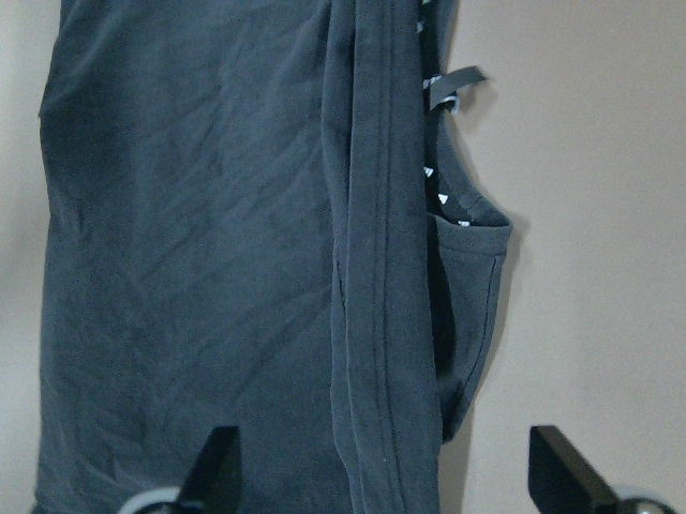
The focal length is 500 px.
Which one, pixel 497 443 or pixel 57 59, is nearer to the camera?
pixel 497 443

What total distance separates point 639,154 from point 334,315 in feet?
0.643

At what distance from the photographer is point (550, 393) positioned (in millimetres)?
263

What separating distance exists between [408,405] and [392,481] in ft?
0.136

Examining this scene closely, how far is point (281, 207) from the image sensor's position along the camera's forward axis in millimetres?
359

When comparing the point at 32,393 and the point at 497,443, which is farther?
the point at 32,393

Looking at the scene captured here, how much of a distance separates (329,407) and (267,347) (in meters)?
0.059

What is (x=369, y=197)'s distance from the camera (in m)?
0.302

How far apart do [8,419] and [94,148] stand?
0.817 feet

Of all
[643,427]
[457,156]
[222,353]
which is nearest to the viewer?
[643,427]

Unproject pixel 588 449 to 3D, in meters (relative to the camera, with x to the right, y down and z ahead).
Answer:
(0.124, 0.098, 0.251)

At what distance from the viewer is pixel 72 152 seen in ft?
1.468

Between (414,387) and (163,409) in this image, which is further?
(163,409)

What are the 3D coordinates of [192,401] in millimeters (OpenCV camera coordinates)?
(-109, 105, 357)

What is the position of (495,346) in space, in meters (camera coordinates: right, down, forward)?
(0.085, 0.051, 0.279)

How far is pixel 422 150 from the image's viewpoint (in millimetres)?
312

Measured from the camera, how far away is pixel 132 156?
0.426m

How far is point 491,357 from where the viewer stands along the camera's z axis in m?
0.279

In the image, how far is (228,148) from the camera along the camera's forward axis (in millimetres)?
391

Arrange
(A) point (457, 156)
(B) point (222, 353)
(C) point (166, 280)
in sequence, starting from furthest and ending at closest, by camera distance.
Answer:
(C) point (166, 280), (B) point (222, 353), (A) point (457, 156)

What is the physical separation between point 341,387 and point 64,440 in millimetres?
249

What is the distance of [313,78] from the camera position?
364 mm

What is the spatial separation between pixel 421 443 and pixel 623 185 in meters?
0.179
